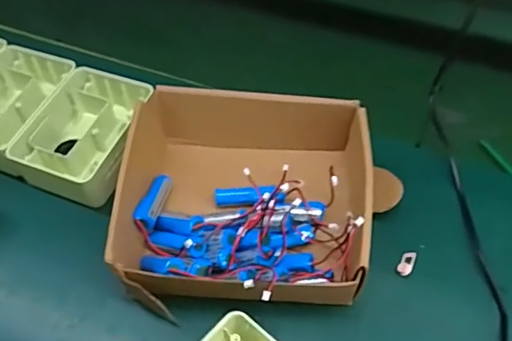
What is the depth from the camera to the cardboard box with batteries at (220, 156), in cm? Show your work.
Edges: (112, 201), (400, 199)
Actual span across the line of sight ≈ 26.9 cm
Apparent span = √((400 − 112)² + (201 − 199)²) = 288 px
Focal length ≈ 510 px
Distance from the camera = focal length × actual span / apparent span = 510 × 26.9 / 288 = 47.6 cm
